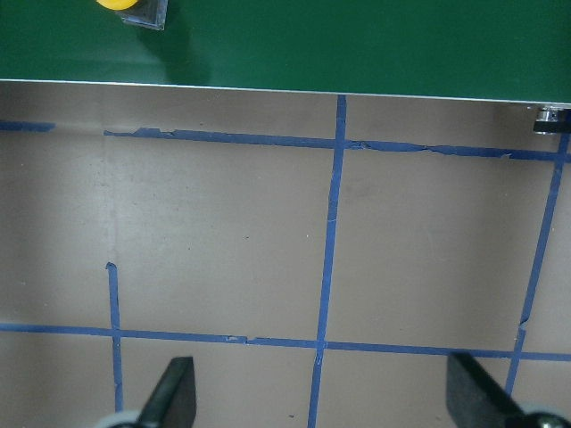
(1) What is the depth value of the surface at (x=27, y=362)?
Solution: about 50.7 centimetres
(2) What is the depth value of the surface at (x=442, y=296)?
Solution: about 48.2 centimetres
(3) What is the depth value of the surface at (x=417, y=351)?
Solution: about 50.0 centimetres
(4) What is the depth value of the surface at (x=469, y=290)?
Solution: about 48.0 centimetres
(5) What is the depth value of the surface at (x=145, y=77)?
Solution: about 35.4 centimetres
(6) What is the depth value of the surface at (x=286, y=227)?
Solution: about 46.3 centimetres
